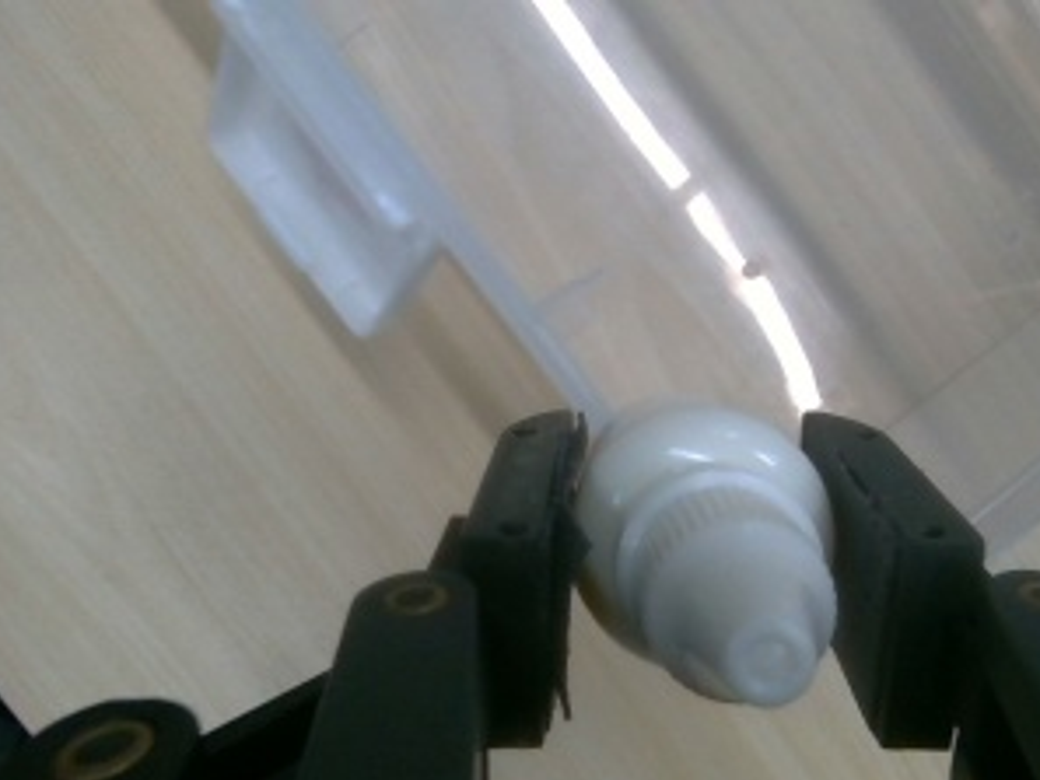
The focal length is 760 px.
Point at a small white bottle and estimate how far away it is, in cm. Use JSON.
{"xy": [702, 508], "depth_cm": 7.8}
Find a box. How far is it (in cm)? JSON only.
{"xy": [954, 218], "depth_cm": 26.4}
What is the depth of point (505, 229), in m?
0.254
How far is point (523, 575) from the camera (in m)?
0.074
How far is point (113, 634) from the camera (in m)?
0.250
